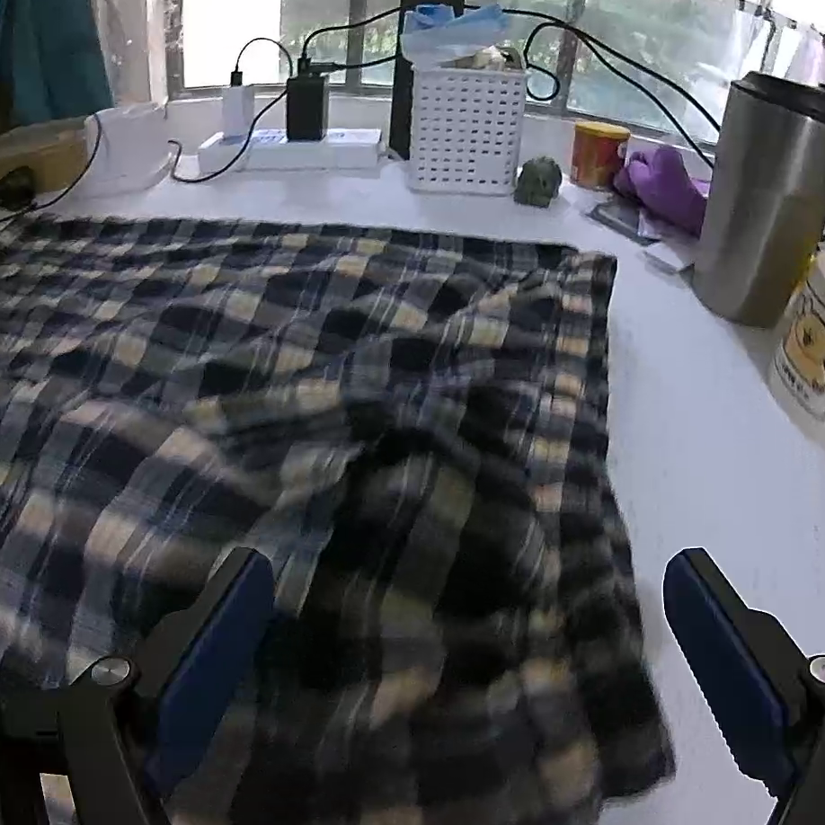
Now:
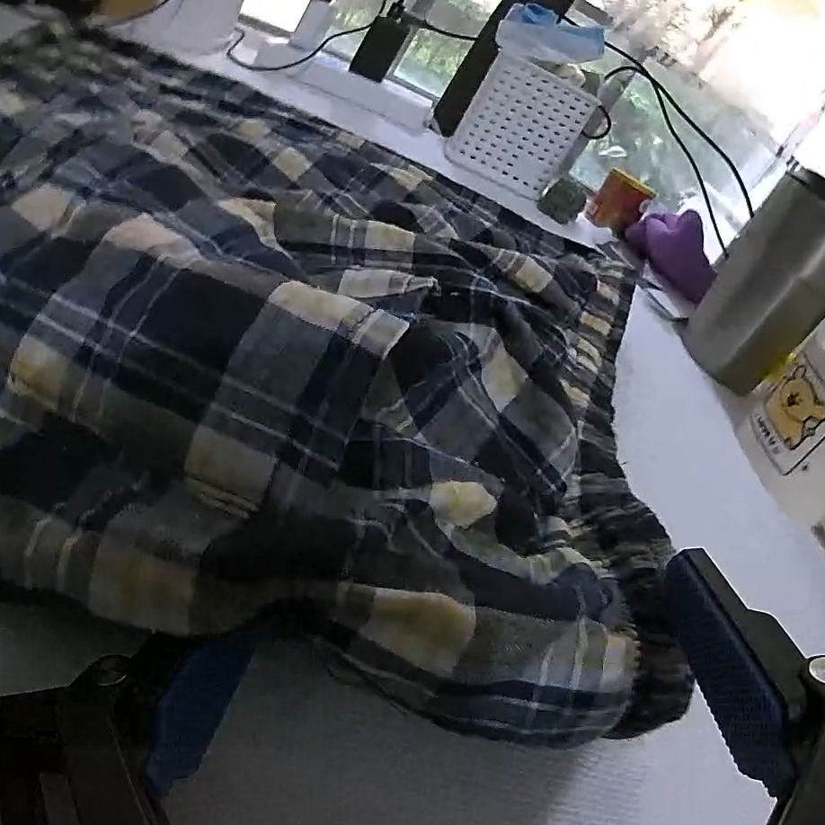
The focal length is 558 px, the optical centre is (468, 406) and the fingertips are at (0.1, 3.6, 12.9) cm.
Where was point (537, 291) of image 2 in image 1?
[499, 346]
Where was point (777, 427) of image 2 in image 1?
[801, 370]
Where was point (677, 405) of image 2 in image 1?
[690, 381]
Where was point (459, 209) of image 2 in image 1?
[415, 272]
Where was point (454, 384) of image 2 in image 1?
[404, 534]
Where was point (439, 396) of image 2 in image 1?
[392, 553]
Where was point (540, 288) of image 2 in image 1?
[500, 343]
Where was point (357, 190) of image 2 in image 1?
[308, 304]
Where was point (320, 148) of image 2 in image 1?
[266, 269]
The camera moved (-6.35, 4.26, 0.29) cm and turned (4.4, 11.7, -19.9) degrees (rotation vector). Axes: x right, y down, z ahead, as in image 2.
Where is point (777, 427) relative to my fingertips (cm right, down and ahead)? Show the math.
In image 1: (801, 370)
Lens distortion: large, but it has little effect on this depth
Without the rotation = (801, 370) rotated by (-4.4, -11.7, 19.9) degrees = (651, 501)
Shift in x = 651 − 777 = -126 px
Pixels from centre = 651 − 468 = 183 px
Depth = (focal length × move right − pixels from centre × move ahead) / shift = (558 × (-6.35) − 183 × 0.29) / (-126) = (-3543.3 − 53.07) / (-126) = -3596.37 / (-126) = 28.5 cm
Right of the camera ≈ 17.8 cm
Down from the camera ≈ 1.2 cm
From the fingertips = (right, down, depth) − fingertips = (17.8, 1.2, 28.5) − (0.1, 3.6, 12.9) = (17.7, -2.4, 15.6) cm
If I closed now, would that point be between the fingertips? no
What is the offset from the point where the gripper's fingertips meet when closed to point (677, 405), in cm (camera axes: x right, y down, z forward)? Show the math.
In image 1: (690, 381)
Lens distortion: small
Without the rotation = (690, 381) rotated by (-4.4, -11.7, 19.9) degrees = (557, 477)
Shift in x = 557 − 677 = -120 px
Pixels from centre = 557 − 468 = 89 px
Depth = (focal length × move right − pixels from centre × move ahead) / shift = (558 × (-6.35) − 89 × 0.29) / (-120) = (-3543.3 − 25.81) / (-120) = -3569.11 / (-120) = 29.7 cm
Right of the camera ≈ 11.8 cm
Down from the camera ≈ 0.0 cm
From the fingertips = (right, down, depth) − fingertips = (11.8, 0.0, 29.7) − (0.1, 3.6, 12.9) = (11.7, -3.6, 16.8) cm
If I closed now, would that point be between the fingertips? no
